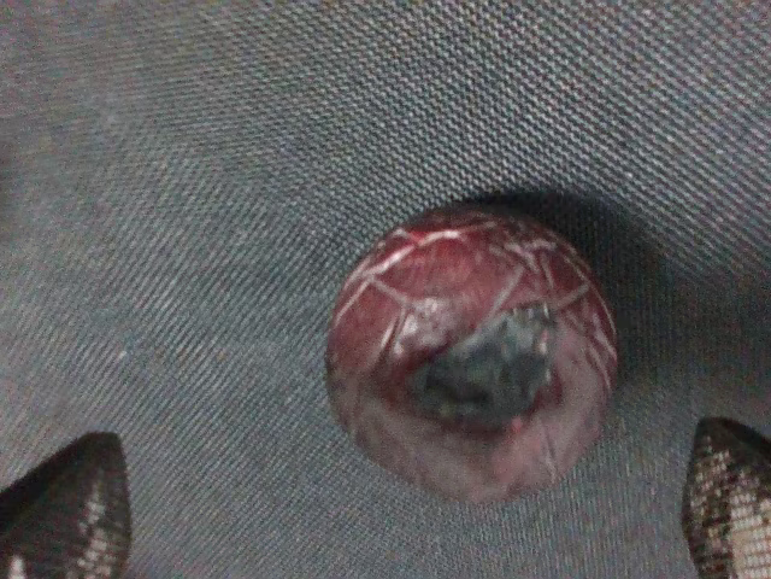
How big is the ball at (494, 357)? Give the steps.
Physical span ≈ 5.5 cm
Endpoints: (329, 331), (615, 377)
Span in the image = √((615 - 329)² + (377 - 331)²) = 290 px
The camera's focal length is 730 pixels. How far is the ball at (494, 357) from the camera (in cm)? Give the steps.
Depth = focal length · physical span / span in the image = 730 · 5.5 / 290 = 13.8 cm
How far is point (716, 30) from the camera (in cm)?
14.8
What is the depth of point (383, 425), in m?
0.14
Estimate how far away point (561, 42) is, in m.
0.15
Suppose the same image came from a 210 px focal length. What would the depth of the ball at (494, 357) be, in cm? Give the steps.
Depth = focal length · physical span / span in the image = 210 · 5.5 / 290 = 4.0 cm
